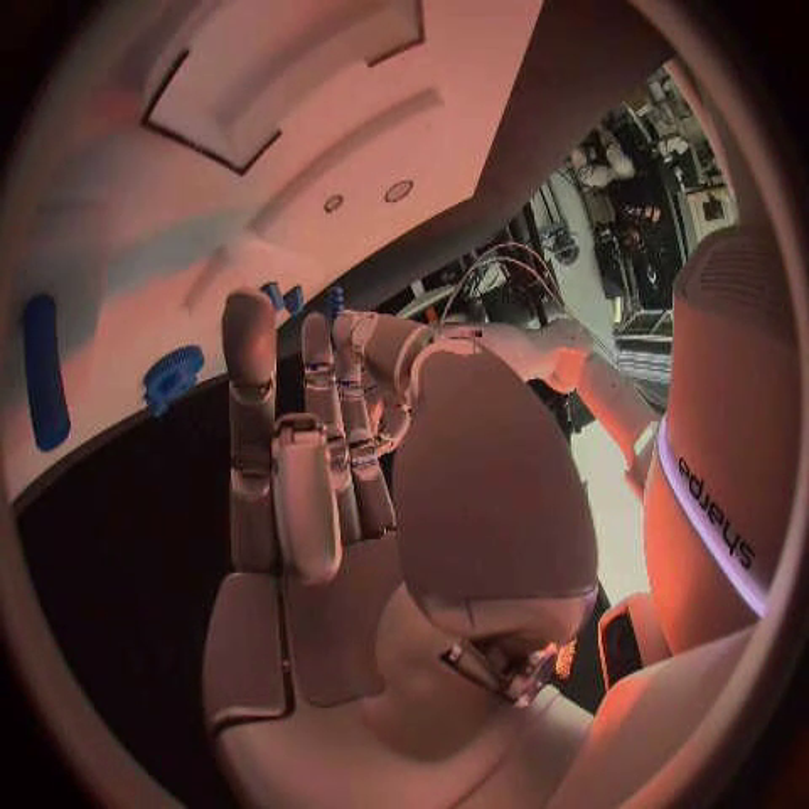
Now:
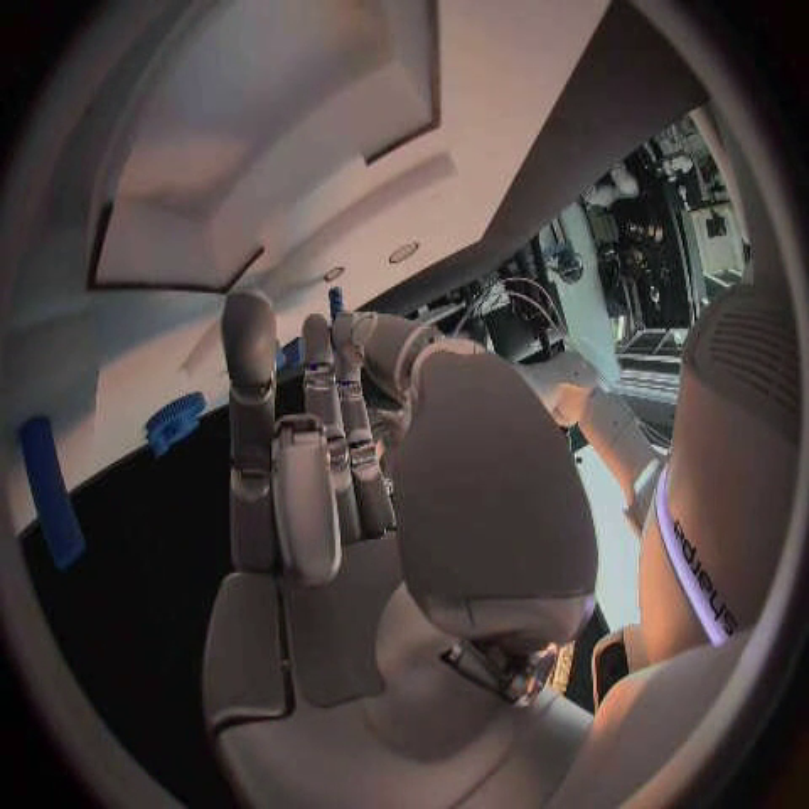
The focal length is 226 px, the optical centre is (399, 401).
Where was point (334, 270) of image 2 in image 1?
[334, 198]
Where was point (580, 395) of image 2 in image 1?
[578, 358]
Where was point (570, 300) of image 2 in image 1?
[567, 282]
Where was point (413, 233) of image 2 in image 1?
[407, 168]
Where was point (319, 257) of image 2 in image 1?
[319, 177]
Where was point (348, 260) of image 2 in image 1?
[346, 188]
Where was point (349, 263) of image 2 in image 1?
[348, 192]
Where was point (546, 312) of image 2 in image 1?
[542, 279]
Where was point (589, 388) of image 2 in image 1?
[586, 352]
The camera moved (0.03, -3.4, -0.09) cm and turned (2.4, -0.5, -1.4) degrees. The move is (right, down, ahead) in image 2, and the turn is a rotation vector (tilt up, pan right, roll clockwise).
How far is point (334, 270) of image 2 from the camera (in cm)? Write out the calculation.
In image 1: (334, 198)
Lens distortion: too large to triangulate
Depth by eye ≈ 11.9 cm
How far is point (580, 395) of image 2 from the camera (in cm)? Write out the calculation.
In image 1: (578, 358)
Lens distortion: too large to triangulate
Depth by eye ≈ 37.1 cm
